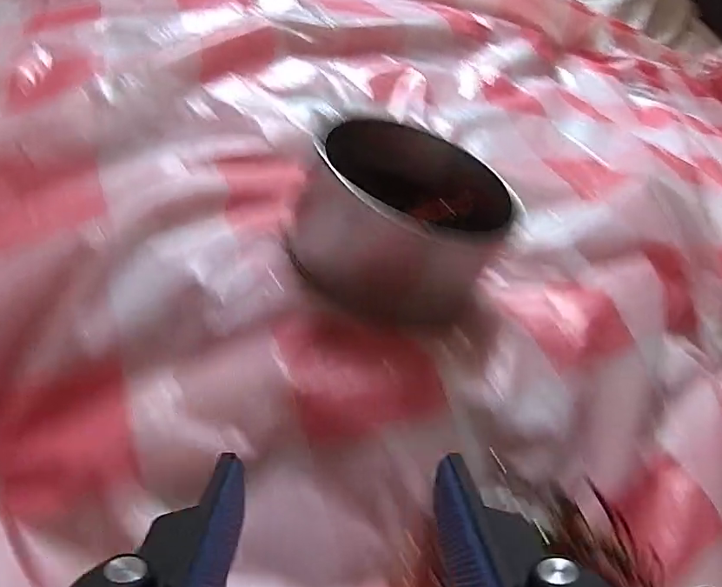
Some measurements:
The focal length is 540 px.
please estimate depth for the round silver metal tin
Tell me briefly.
The depth is 7.8 in.
What's the depth to the spot at pixel (578, 534)? Tell me briefly.
I'd say 7.2 in.
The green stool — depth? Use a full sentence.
I'd need a view that shows the green stool, and this one doesn't.
